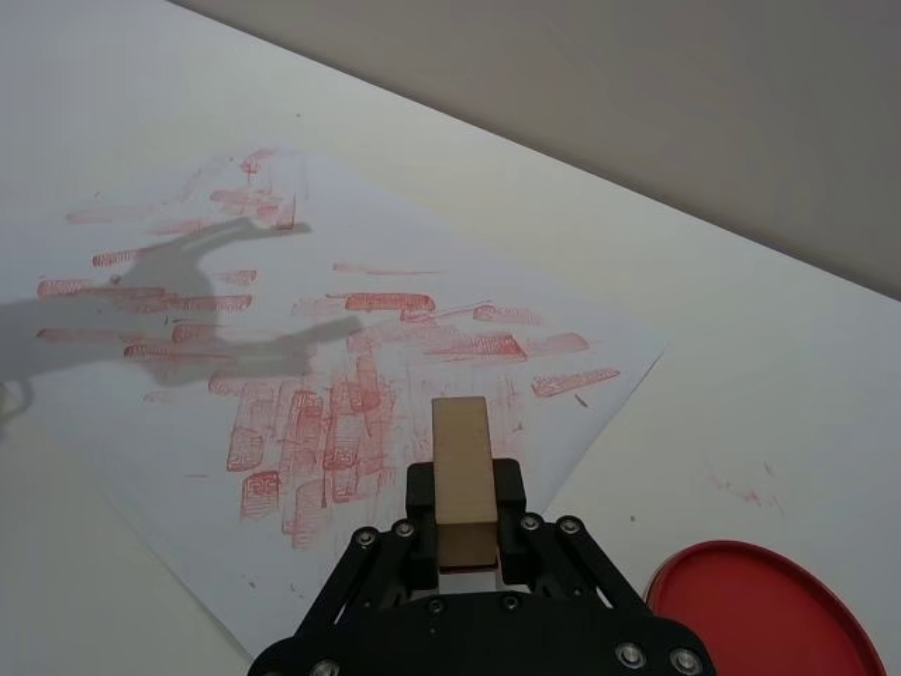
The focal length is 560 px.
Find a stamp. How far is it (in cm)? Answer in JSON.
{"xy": [463, 466], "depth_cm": 16.0}
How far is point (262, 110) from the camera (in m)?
0.414
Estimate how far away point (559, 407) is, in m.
0.232
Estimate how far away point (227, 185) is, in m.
0.336
